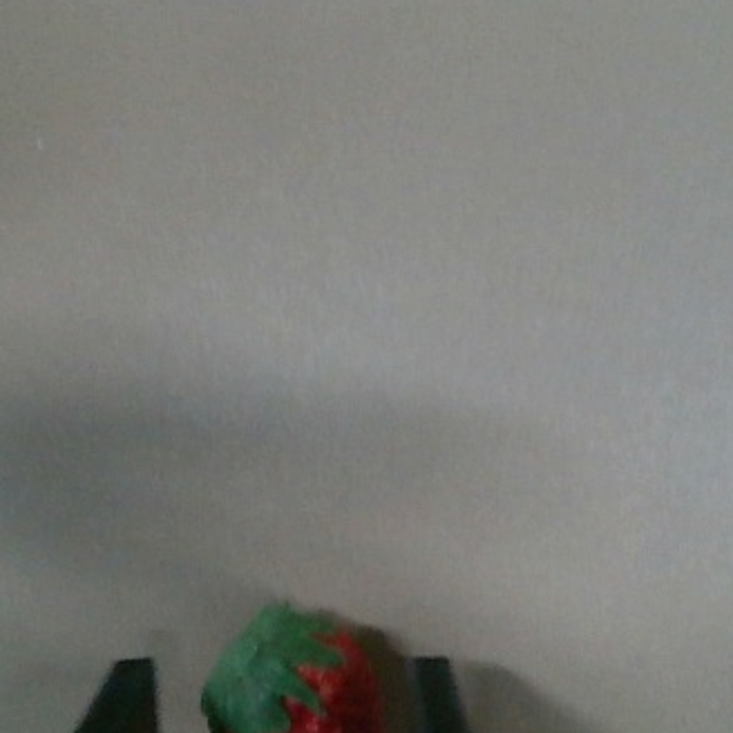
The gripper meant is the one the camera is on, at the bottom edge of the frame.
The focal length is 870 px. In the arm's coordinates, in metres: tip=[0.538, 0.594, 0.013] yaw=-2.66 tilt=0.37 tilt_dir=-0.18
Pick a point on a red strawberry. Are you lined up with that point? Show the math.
Red strawberry: pixel (298, 705)
Spot straight below the gripper: (281, 700)
Gap right in the picture: about 0.008 m
Gap up in the picture: about 0.003 m
Picture right, in the arm's axes = (cos(yaw), sin(yaw)) = (cos(-2.66), sin(-2.66)) = (-0.886, -0.463)
Picture up, in the arm's axes = (-sin(yaw), cos(yaw)) = (0.463, -0.886)
Move = gap right * picture right + gap up * picture up = 0.008 * (-0.886, -0.463) + 0.003 * (0.463, -0.886) = (-0.006, -0.006) m
New position = tip + move = (0.538, 0.594) + (-0.006, -0.006) = (0.532, 0.588) m
Length of the move = sqrt((-0.006)^2 + (-0.006)^2) = 0.008 m
Lined up (within 0.02 m)? 0.008 < 0.02, so yes
